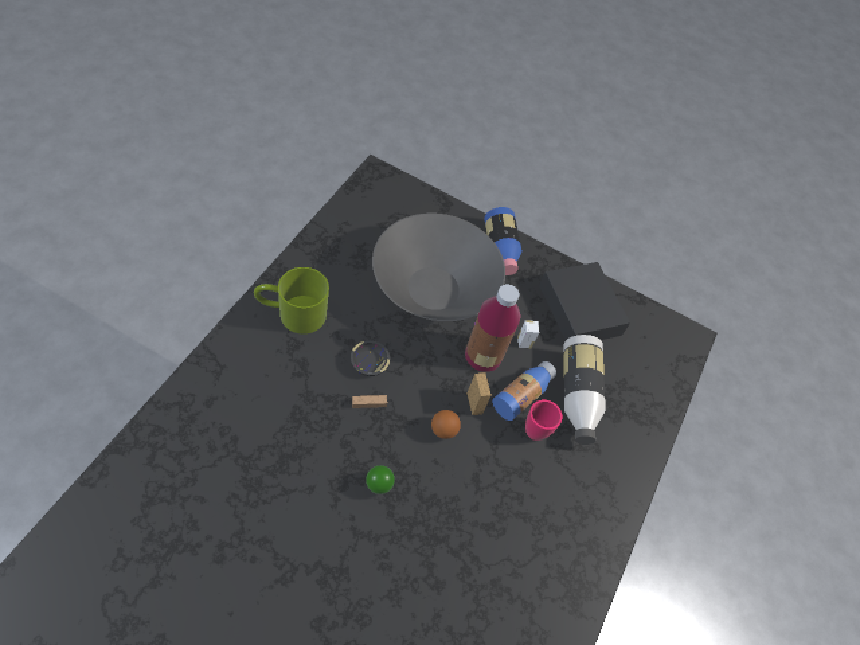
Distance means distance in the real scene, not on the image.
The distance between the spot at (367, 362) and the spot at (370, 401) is 7.3cm.
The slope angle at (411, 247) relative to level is 46°.
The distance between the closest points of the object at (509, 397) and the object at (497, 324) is 3.8cm.
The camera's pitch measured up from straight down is 34°.
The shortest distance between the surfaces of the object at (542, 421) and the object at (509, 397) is 1.1cm.
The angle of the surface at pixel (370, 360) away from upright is 90°.
